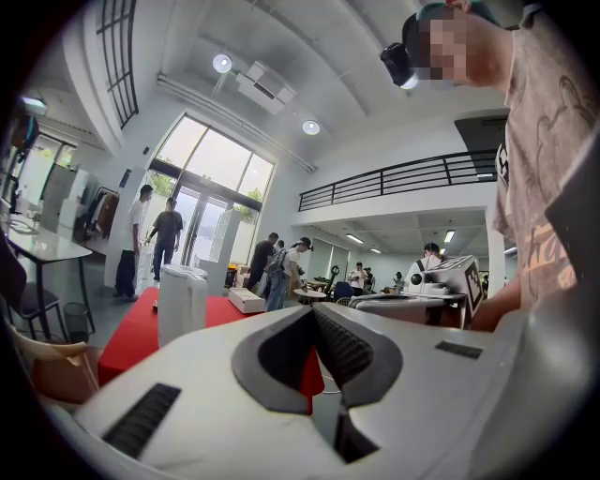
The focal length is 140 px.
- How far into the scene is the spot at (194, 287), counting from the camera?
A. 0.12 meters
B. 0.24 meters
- B
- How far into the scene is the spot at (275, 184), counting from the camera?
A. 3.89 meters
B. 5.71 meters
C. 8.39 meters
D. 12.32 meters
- A
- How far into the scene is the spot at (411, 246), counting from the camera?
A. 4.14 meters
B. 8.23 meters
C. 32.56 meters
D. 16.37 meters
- A
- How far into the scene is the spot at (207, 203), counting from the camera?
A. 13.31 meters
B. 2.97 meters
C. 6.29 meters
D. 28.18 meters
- B
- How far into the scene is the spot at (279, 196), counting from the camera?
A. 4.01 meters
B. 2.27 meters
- A
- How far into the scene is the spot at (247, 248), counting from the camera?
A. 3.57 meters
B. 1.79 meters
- A
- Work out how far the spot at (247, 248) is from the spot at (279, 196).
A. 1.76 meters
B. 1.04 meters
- A
